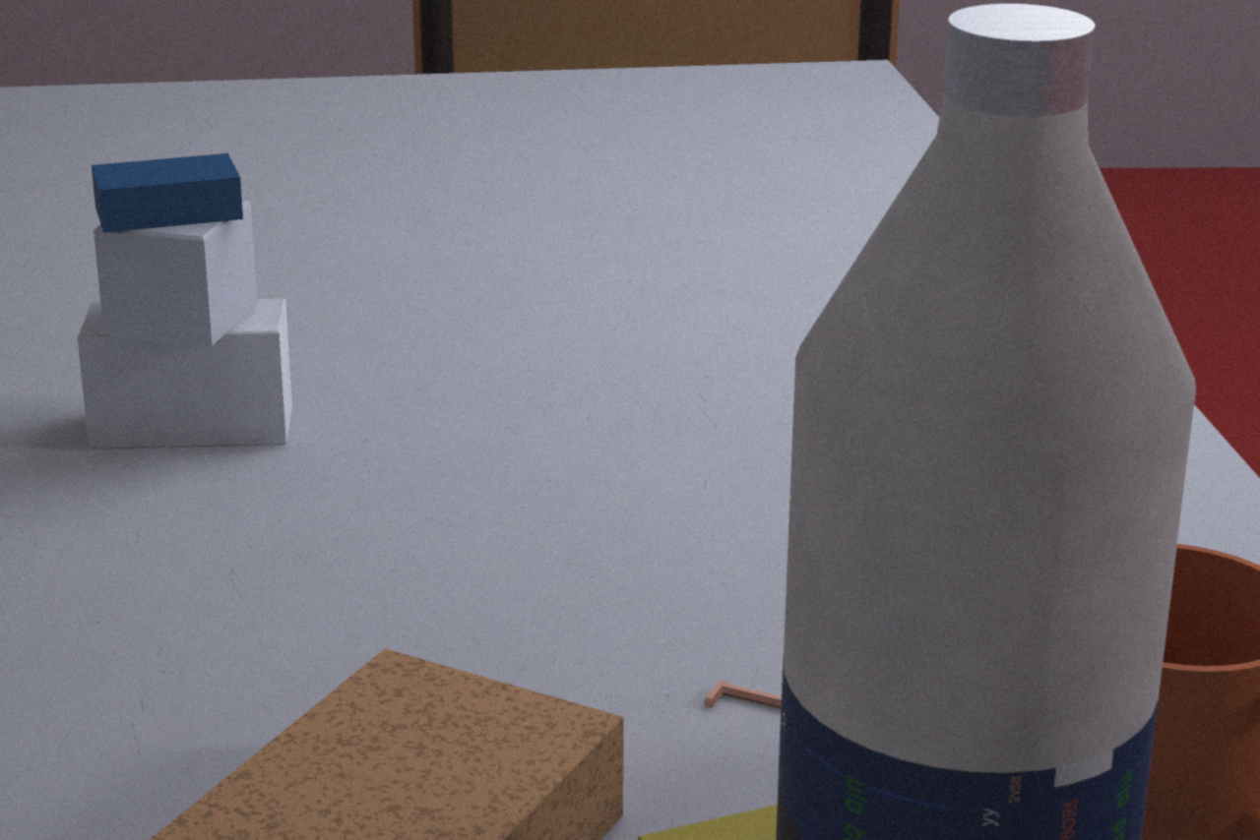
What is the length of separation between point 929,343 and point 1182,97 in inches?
130.72

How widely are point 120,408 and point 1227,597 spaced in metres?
0.492

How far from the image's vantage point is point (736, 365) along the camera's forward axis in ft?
3.571

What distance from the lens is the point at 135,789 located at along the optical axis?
0.755 metres

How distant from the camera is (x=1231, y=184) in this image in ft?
11.840

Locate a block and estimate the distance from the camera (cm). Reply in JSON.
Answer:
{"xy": [166, 192], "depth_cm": 94.6}

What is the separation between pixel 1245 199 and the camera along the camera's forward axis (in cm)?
354.3

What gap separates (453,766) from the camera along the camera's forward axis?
0.697 metres

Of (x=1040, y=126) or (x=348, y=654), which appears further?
(x=348, y=654)

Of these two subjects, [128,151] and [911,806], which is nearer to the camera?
[911,806]

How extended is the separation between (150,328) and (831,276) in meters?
0.394

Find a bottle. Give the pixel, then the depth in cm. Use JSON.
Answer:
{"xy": [984, 482], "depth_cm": 46.1}

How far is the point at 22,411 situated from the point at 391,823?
0.438 metres

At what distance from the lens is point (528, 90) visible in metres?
1.515

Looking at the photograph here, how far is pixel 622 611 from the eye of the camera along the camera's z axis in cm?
86.8

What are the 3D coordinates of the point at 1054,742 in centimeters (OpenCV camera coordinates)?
(9.3, 7.0, 48.9)

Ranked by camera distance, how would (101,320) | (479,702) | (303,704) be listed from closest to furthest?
1. (479,702)
2. (303,704)
3. (101,320)

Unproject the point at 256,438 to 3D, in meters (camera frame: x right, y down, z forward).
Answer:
(-0.167, 0.008, 1.000)

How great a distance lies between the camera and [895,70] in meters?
1.568
